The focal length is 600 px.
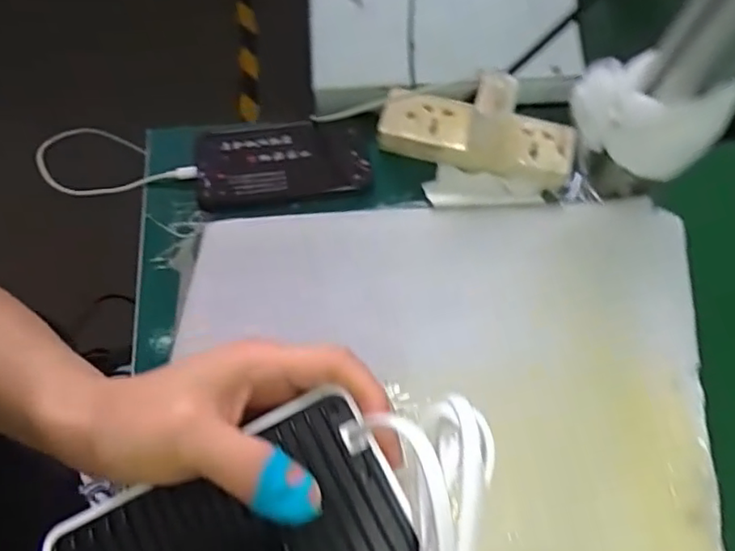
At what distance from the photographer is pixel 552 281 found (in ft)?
1.688

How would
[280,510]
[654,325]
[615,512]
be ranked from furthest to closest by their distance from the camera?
[654,325]
[615,512]
[280,510]

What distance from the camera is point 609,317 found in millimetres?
501

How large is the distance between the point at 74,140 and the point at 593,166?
55.3 cm

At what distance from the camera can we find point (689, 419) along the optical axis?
0.460 m

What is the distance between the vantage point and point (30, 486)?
0.432 m

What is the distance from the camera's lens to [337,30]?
1.927 feet

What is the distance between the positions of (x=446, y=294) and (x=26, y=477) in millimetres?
355

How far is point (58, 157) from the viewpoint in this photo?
68.1cm

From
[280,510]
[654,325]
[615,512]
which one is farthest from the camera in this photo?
[654,325]

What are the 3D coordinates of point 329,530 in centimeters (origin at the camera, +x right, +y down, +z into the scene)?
(-1.6, 10.9, 25.7)

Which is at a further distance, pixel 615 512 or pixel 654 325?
pixel 654 325

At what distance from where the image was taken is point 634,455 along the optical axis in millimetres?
457

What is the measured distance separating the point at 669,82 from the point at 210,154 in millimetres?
373

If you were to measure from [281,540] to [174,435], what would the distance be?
0.067 m

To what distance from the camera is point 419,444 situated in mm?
220

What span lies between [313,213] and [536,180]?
19.6 centimetres

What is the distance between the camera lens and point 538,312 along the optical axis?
0.511 meters

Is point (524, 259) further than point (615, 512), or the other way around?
point (524, 259)

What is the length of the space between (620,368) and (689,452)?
0.250ft

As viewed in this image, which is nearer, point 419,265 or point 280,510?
point 280,510

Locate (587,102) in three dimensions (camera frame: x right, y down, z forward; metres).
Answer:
(0.167, -0.132, 0.456)

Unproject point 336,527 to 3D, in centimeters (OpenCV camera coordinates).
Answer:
(-1.3, 10.8, 25.7)
